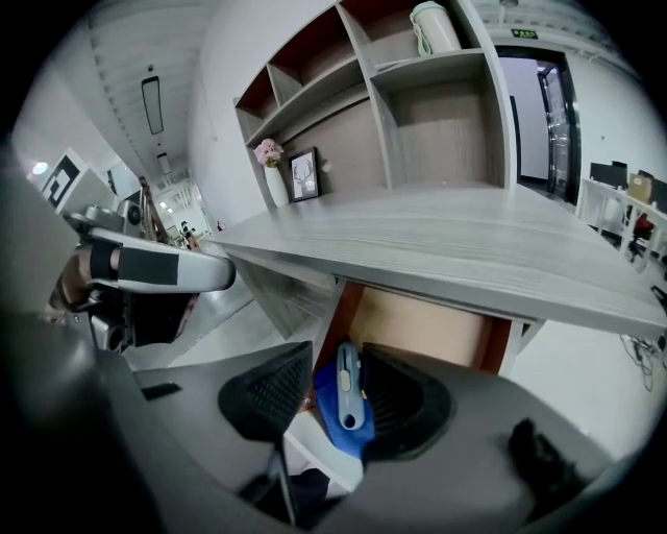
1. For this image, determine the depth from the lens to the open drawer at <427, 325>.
0.167 m
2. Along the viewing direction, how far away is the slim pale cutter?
0.150 m
